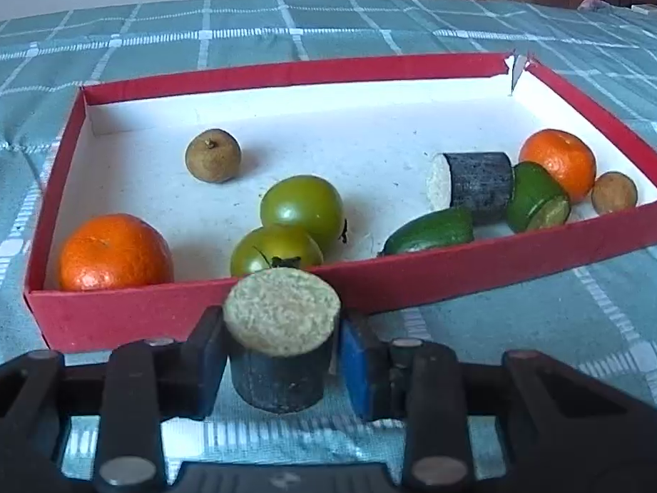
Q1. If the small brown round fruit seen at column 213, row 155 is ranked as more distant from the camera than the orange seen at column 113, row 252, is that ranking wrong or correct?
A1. correct

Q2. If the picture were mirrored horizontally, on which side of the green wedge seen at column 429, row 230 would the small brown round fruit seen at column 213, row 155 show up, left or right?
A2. right

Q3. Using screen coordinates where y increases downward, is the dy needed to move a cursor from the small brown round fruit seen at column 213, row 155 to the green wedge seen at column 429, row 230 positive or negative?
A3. positive

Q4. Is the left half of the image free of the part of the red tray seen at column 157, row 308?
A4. no

